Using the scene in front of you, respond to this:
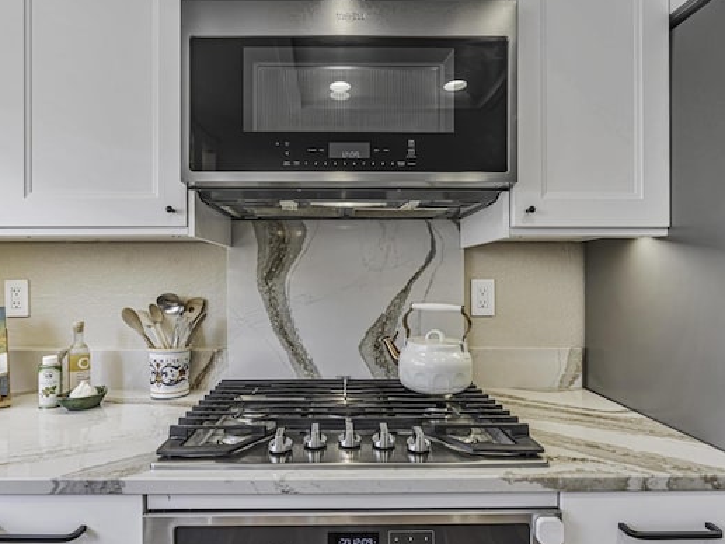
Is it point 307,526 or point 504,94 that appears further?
point 504,94

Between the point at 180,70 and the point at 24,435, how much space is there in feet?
3.08

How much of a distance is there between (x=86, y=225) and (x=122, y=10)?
54 centimetres

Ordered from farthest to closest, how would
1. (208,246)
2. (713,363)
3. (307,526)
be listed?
1. (208,246)
2. (713,363)
3. (307,526)

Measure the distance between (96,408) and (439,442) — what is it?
95cm

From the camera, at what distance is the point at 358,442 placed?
111cm

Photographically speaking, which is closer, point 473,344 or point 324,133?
point 324,133

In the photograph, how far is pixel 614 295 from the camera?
1.58 meters

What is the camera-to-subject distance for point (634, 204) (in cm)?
135

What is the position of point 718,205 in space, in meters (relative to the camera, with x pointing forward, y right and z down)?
(1.17, 0.75, -0.14)

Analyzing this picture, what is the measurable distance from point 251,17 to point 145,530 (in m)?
1.13

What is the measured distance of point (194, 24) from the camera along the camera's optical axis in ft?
4.07

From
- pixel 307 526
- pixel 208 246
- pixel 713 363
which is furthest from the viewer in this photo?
pixel 208 246

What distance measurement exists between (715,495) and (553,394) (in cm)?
63

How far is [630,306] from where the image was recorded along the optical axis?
1.50 m

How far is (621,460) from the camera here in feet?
3.61

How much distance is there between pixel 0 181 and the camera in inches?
50.3

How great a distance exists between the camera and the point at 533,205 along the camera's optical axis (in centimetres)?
133

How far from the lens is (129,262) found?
167cm

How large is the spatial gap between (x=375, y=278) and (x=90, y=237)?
83 cm

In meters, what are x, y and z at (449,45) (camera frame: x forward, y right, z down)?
(1.27, 0.20, -0.53)

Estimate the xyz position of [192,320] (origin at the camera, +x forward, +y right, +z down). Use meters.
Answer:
(1.65, -0.53, 0.15)
